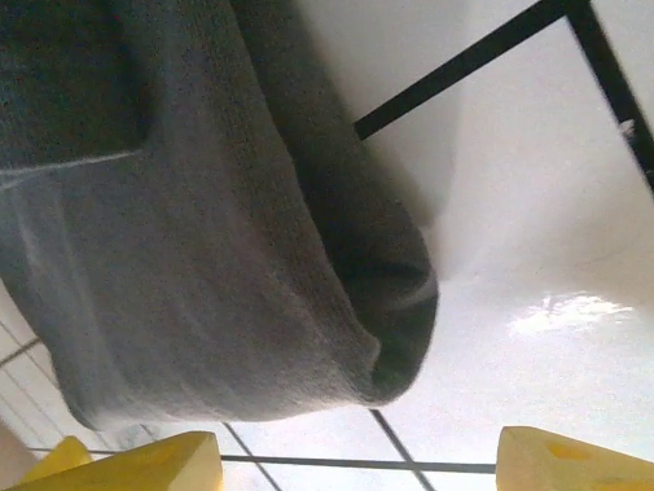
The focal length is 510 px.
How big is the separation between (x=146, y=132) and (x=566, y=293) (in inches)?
3.88

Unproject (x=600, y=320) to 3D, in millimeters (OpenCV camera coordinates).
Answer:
(54, 15, 98)

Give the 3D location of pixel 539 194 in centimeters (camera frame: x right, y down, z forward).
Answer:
(3.9, -0.9, 9.2)

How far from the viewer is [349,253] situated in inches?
4.64

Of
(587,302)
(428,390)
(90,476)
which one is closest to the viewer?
(90,476)

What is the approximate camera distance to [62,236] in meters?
0.170

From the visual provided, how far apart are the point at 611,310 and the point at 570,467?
0.038m

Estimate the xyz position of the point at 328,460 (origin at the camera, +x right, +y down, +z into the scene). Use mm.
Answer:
(1, 83, 194)

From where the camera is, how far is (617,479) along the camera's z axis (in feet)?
0.219

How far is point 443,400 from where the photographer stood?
13.7 cm

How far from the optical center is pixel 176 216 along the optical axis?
4.95 inches

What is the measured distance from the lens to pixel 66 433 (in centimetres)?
43.9

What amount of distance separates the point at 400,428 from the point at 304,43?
0.370 ft

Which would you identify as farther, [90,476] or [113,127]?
[113,127]

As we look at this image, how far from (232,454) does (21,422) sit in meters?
0.410

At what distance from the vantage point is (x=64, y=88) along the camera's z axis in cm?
10.8

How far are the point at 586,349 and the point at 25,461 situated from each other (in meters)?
0.705

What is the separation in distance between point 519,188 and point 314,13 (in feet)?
0.169

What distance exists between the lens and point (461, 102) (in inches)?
3.63

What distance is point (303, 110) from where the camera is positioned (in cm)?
10.9

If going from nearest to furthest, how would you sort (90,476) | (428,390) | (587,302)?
(90,476) → (587,302) → (428,390)

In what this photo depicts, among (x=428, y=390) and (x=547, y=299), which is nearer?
(x=547, y=299)

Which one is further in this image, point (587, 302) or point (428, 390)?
point (428, 390)
